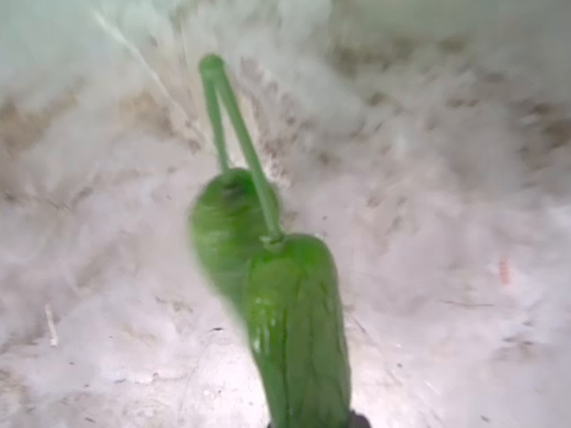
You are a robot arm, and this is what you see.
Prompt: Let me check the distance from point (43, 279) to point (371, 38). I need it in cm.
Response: 15.7 cm

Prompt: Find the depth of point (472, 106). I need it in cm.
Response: 13.7 cm

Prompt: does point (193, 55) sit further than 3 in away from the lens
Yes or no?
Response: yes

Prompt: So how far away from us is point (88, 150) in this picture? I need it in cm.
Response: 17.8 cm

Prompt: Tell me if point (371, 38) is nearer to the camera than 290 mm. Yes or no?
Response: yes

